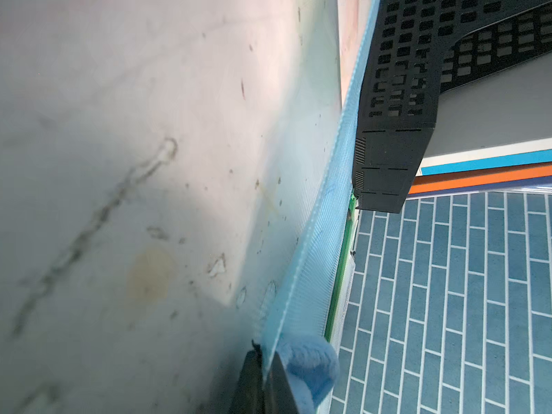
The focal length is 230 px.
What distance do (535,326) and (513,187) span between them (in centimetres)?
46.1

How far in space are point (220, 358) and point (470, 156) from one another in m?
0.385

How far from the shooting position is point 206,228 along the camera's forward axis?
0.065 m

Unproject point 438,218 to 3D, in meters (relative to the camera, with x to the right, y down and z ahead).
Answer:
(0.478, 0.036, 0.721)

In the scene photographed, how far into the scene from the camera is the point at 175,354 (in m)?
0.058

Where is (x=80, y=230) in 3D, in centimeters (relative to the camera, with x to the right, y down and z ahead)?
(-3.2, 0.4, 3.6)

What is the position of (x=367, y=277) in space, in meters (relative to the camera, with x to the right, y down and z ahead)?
(0.282, 0.209, 0.727)

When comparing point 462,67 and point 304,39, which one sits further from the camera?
point 462,67

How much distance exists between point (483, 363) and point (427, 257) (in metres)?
0.257

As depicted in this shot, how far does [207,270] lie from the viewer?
6.7 cm

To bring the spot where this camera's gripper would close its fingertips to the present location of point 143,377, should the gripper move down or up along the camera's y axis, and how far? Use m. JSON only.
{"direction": "up", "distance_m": 0.020}

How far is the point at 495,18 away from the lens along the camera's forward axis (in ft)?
0.947

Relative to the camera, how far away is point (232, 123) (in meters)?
0.070

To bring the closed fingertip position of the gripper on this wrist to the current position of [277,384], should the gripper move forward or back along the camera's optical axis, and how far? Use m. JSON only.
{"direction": "back", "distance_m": 0.023}

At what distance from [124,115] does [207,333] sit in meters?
0.061

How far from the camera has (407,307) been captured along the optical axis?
668mm

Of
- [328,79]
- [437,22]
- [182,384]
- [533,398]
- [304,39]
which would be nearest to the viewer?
[182,384]

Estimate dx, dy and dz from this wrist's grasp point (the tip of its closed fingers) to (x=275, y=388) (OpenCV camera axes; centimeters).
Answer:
(0.6, -0.5, -2.5)

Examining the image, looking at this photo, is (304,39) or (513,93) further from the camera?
(513,93)

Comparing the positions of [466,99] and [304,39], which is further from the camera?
[466,99]

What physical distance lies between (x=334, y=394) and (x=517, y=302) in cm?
51.5

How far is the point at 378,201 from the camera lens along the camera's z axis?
454mm

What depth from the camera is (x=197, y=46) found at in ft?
0.181

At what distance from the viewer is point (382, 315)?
2.229ft

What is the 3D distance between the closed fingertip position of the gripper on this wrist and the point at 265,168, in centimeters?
7.0

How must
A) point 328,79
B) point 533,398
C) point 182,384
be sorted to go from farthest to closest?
point 533,398
point 328,79
point 182,384

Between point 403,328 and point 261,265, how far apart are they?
28.36 inches
